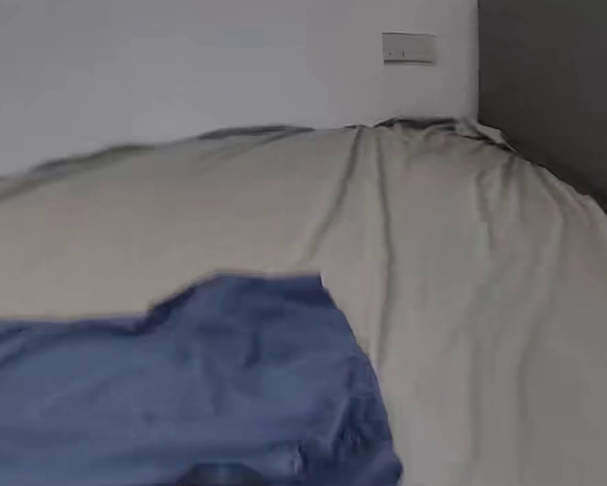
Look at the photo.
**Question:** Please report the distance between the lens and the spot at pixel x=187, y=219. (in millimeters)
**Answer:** 653 millimeters

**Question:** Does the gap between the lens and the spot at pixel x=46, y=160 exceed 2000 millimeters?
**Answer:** no

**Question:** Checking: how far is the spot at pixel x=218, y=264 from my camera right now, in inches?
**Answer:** 20.5 inches

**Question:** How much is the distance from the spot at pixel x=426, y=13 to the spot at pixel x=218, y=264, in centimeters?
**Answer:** 110.6 centimeters

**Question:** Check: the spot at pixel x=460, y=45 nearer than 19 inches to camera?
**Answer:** no

